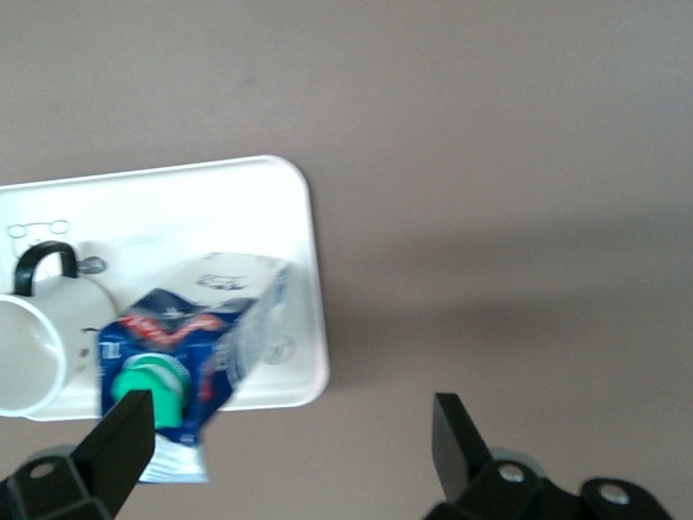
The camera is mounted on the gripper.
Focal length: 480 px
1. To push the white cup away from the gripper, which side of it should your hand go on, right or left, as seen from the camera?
Right.
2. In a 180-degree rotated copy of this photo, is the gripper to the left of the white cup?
Yes.
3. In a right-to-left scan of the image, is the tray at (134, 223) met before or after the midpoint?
After.
